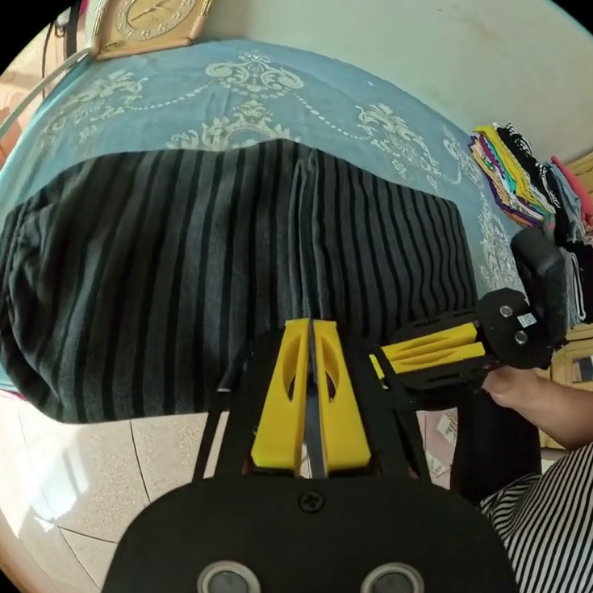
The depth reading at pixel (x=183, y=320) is 30.9 centimeters.
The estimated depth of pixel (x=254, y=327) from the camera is 34.0 centimeters.
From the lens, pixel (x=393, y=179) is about 63.0 centimeters away.
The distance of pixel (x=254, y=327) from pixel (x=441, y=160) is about 110.4 centimeters.
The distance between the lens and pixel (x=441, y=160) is 82.3 centimeters.
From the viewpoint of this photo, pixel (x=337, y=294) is 37.5 centimeters away.
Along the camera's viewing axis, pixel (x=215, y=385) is 29.2 centimeters out.
